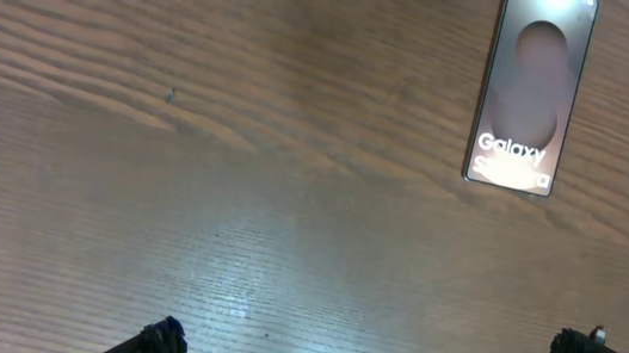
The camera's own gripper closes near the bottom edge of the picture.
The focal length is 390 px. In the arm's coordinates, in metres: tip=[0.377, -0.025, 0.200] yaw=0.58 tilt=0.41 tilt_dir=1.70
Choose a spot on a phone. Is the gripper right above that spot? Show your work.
Phone: pixel (544, 29)
Where the gripper would land: (315, 233)
Gap right in the picture: about 0.176 m
Gap up in the picture: about 0.162 m
Picture right, in the arm's axes = (cos(yaw), sin(yaw)) = (cos(0.58), sin(0.58)) = (0.836, 0.548)
Picture up, in the arm's axes = (-sin(yaw), cos(yaw)) = (-0.548, 0.836)
Move = gap right * picture right + gap up * picture up = 0.176 * (0.836, 0.548) + 0.162 * (-0.548, 0.836) = (0.058, 0.232) m
New position = tip + move = (0.377, -0.025) + (0.058, 0.232) = (0.435, 0.207) m
Length of the move = sqrt(0.058^2 + 0.232^2) = 0.239 m
Lined up (within 0.02 m)? 0.239 >= 0.02, so no
